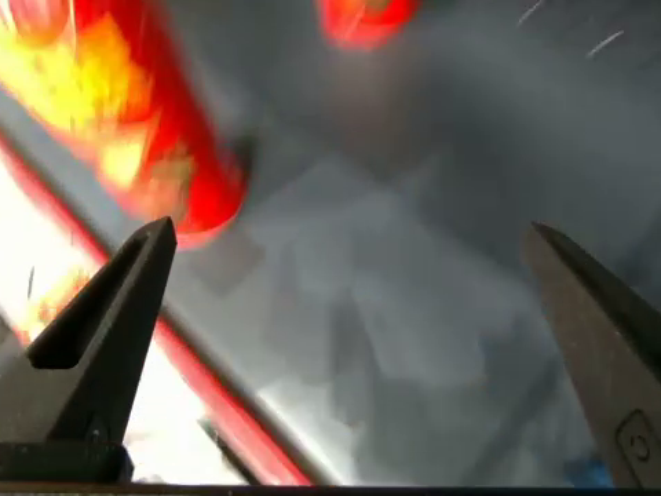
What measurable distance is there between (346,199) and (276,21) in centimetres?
17.1

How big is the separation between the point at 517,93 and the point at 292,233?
0.540 ft

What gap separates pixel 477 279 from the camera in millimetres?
246

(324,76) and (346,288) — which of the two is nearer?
(346,288)

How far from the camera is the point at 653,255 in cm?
23.6

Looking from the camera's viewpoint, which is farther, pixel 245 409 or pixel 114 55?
pixel 245 409

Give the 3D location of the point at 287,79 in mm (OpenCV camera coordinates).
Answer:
(-31, -120, 319)

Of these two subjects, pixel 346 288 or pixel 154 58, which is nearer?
pixel 154 58

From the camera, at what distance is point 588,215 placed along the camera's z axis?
247mm

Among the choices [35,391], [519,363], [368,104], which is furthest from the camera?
[368,104]

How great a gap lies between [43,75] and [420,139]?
0.658 feet

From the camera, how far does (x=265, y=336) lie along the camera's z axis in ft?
0.815

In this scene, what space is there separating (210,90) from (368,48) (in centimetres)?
11.8

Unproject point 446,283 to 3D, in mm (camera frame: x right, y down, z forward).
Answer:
(63, 19, 248)

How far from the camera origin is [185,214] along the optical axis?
0.825 ft

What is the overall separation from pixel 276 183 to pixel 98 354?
0.222m

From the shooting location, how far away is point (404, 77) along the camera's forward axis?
11.84 inches

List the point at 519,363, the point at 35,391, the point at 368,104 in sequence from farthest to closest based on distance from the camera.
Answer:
1. the point at 368,104
2. the point at 519,363
3. the point at 35,391

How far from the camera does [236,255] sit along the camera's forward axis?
272 mm

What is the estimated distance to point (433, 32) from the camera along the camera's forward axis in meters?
0.312

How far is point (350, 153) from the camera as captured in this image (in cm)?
28.7

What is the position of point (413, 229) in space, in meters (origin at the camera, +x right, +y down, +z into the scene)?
(0.048, -0.011, 0.263)

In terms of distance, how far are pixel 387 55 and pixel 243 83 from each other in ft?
0.343
